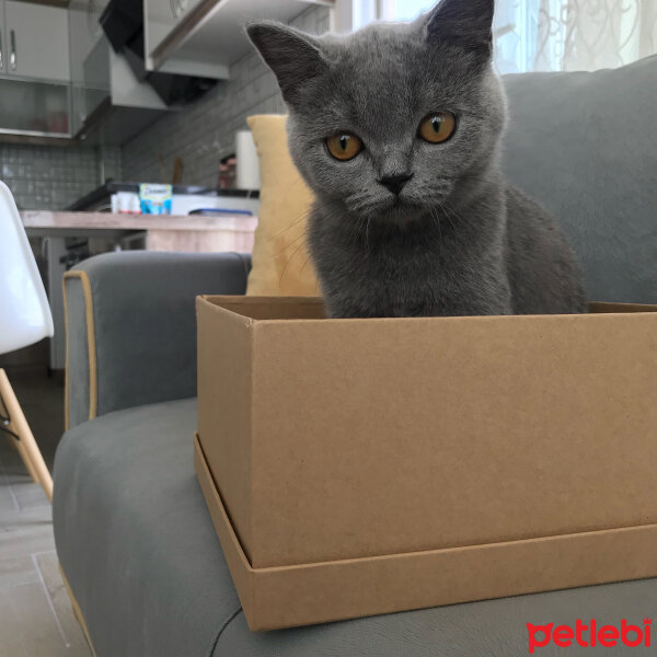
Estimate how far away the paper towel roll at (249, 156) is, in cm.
285.2
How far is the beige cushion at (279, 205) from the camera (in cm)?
127.3
